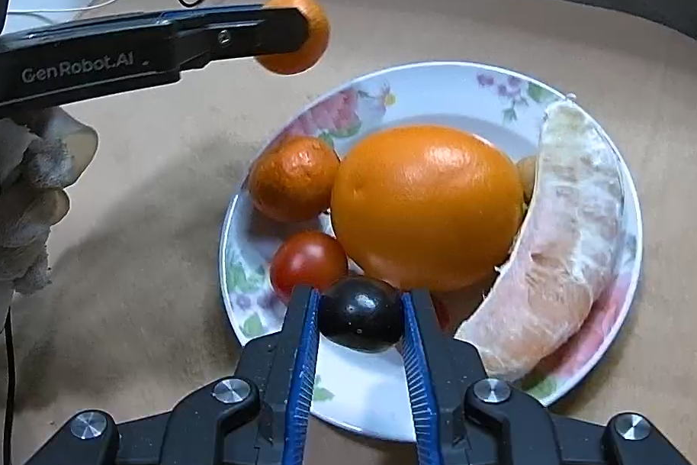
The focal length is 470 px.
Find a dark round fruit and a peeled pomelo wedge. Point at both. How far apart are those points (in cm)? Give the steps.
Dark round fruit: pixel (360, 313), depth ≈ 11.4 cm
Peeled pomelo wedge: pixel (560, 250), depth ≈ 14.9 cm
Difference in the image plane ≈ 6.9 cm
Depth difference = 14.9 - 11.4 = 3.5 cm
Distance = √(difference in the image plane² + depth difference²) = √(6.9² + 3.5²) = 7.7 cm
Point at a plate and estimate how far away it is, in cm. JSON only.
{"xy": [358, 411], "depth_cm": 15.1}
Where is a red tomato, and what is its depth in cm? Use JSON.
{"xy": [309, 262], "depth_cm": 17.9}
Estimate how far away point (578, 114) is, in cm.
16.4
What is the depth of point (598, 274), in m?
0.142
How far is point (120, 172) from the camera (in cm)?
29.4
